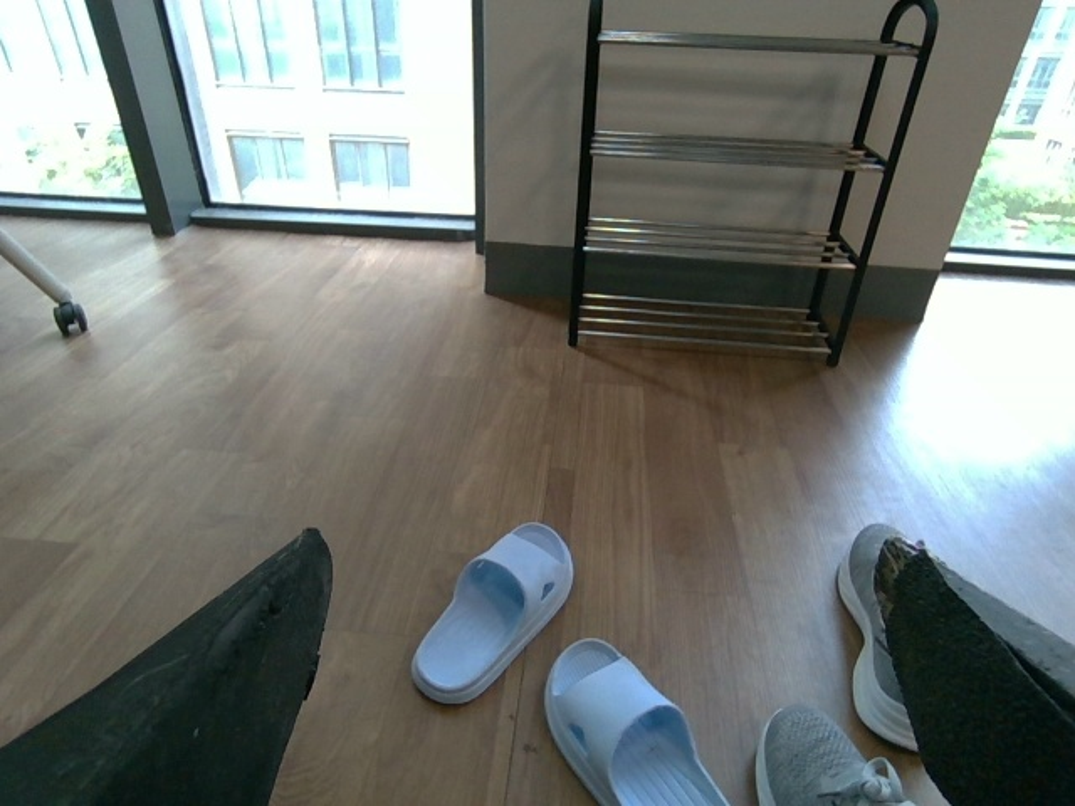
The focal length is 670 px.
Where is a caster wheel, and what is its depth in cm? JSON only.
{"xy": [68, 316], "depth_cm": 128.5}
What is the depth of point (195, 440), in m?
0.980
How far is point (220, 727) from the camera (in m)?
0.071
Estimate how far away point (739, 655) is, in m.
0.665
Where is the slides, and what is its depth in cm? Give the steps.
Location: (494, 608)
Endpoints: (420, 689), (559, 536)
Span in pixels = √((559 - 420)² + (689 - 536)²) = 207 px
Actual span ≈ 21.8 cm
Depth = focal length × actual span / span in pixels = 670 × 21.8 / 207 = 70.6 cm
